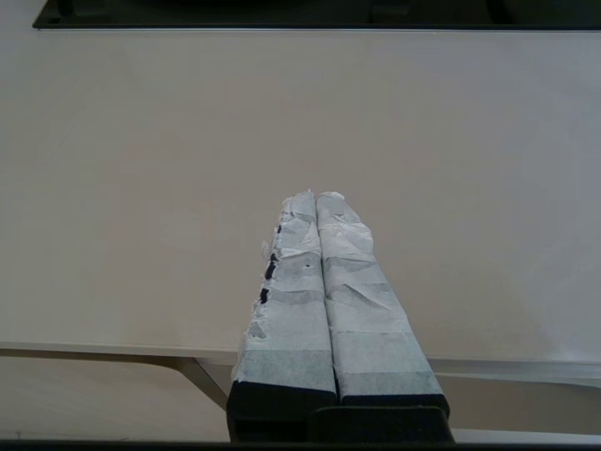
In this picture, how far from the camera is the point at (332, 155), in m?
Maybe 0.281 m.
In this picture, how far from the camera is the point at (454, 176), in m?
Maybe 0.271 m.
In this picture, how far from the camera is the point at (413, 103), in m?
Maybe 0.308 m.
In this picture, how far from the camera is the point at (591, 250), in m?
Maybe 0.240 m.
